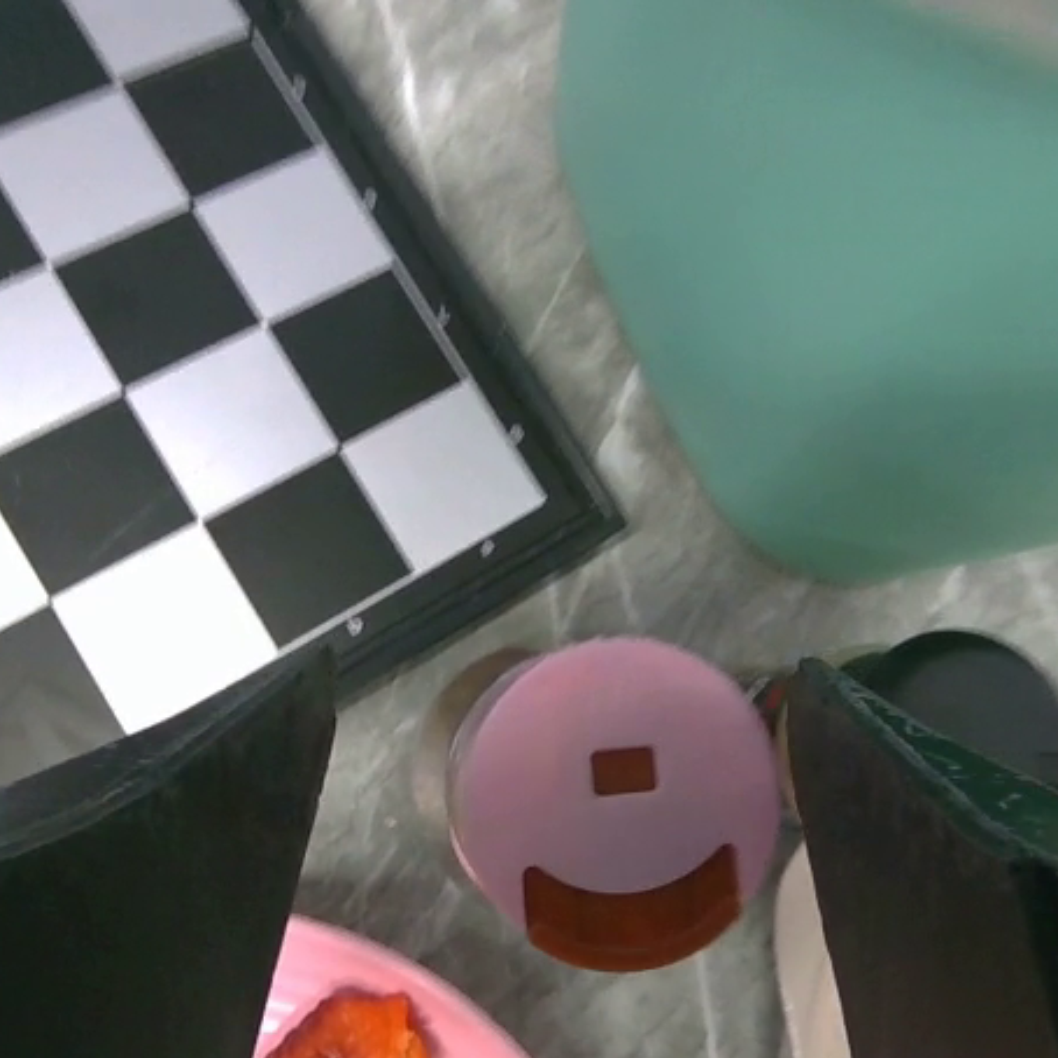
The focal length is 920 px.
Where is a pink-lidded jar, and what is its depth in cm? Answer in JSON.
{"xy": [611, 793], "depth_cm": 12.9}
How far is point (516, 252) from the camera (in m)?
0.256
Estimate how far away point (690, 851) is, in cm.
12.9
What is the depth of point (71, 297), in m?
0.211
